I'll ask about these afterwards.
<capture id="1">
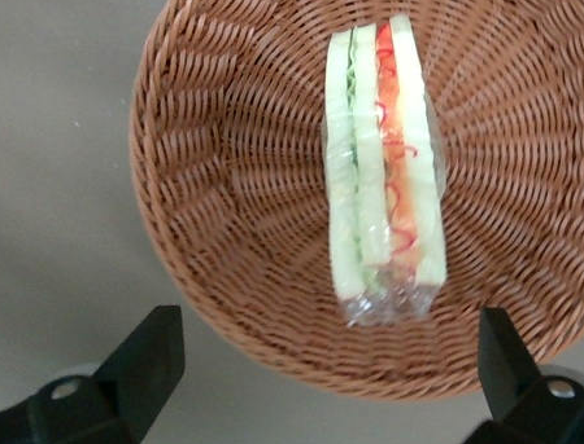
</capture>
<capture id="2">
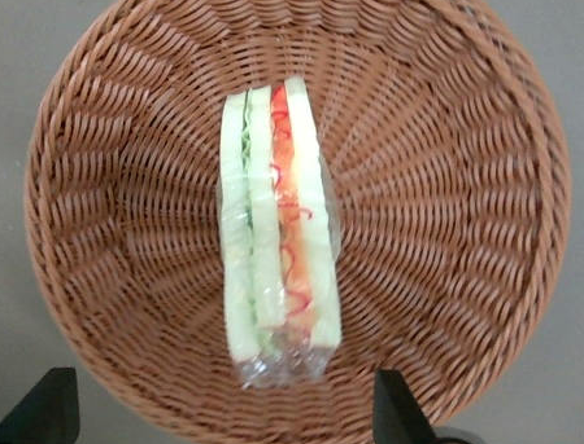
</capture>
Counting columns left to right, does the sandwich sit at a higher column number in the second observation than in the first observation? no
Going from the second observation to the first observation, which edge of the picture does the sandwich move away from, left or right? left
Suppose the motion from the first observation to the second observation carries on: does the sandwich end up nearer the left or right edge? left
